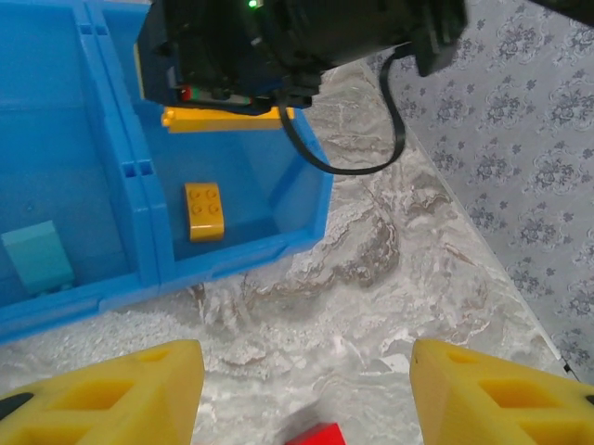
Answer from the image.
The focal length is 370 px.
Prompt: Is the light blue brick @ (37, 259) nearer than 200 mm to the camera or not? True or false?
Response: false

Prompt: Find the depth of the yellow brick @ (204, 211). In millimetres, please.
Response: approximately 350 mm

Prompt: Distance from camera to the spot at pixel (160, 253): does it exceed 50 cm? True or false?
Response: false

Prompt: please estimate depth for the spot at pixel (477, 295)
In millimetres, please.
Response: approximately 465 mm

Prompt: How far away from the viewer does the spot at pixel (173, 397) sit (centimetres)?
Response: approximately 7.5 cm

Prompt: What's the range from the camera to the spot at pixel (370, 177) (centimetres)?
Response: approximately 49.1 cm

